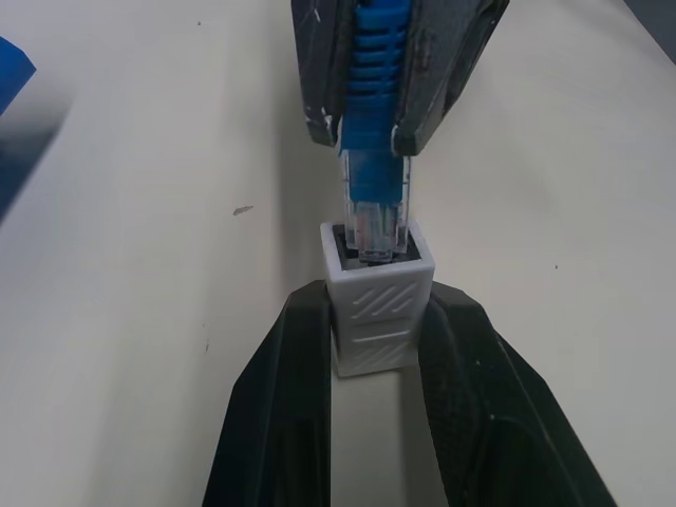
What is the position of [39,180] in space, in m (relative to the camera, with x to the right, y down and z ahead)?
(-0.109, -0.028, 0.151)

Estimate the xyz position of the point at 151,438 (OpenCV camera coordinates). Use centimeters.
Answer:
(-4.3, 4.2, 9.5)

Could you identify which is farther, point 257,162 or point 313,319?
point 257,162

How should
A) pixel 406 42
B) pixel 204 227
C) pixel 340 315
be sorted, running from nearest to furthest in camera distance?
pixel 406 42 < pixel 340 315 < pixel 204 227

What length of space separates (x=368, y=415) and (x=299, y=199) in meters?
0.07

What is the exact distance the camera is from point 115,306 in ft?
0.38

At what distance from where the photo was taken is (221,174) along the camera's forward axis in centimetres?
14.6

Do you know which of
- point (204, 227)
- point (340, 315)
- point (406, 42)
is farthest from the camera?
point (204, 227)

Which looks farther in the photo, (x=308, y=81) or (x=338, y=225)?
(x=338, y=225)

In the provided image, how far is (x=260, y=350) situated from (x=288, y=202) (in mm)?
74

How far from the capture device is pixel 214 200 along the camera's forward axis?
13.9 cm

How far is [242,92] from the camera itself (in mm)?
173

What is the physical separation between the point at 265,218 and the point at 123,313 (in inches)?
1.95

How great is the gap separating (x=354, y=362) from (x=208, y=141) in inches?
4.20

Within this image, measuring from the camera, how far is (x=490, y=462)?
0.198ft

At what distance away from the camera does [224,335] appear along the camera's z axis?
4.29 inches

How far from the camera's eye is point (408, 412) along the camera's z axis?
9.3 centimetres

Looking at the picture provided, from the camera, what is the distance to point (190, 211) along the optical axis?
0.14 m

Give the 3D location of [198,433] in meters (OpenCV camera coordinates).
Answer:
(-0.032, 0.041, 0.095)

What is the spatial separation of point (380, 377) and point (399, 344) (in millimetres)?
12

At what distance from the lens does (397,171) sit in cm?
6.9

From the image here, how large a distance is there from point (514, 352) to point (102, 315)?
0.345 feet
